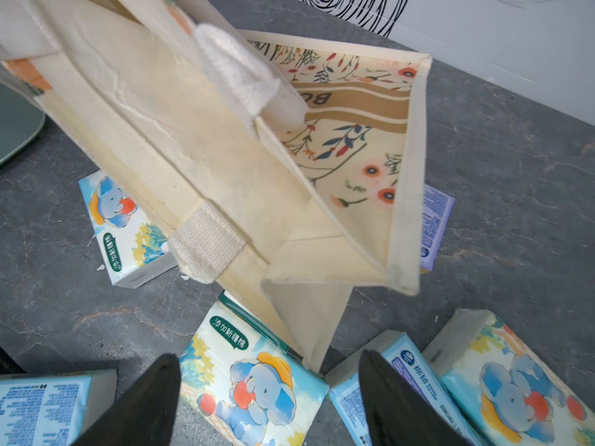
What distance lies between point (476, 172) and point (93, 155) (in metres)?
0.471

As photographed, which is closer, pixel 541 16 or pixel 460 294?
pixel 460 294

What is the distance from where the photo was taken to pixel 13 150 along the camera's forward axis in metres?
0.327

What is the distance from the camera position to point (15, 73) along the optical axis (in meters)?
0.127

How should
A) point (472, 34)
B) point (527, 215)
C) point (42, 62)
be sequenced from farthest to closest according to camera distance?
point (472, 34) → point (527, 215) → point (42, 62)

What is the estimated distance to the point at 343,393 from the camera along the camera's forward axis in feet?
0.806

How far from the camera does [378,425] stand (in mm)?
86

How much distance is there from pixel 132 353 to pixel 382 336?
11.81 inches

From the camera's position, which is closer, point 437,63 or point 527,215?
point 527,215

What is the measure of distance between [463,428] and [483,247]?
21.2 cm

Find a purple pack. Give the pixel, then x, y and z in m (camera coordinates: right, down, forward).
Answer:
(435, 223), at (0.153, 0.001, 0.303)

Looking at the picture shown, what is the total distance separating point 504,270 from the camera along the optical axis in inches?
14.17

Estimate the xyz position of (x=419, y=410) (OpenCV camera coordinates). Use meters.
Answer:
(0.031, 0.045, 0.069)

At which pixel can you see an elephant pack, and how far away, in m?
(251, 381), 0.239 m

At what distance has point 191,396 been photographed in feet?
0.760

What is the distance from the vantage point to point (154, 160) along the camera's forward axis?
0.522 feet

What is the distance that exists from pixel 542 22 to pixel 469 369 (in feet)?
1.514

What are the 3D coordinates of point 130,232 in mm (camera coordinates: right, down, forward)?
(-194, 10, 269)

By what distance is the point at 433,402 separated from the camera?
0.249 meters
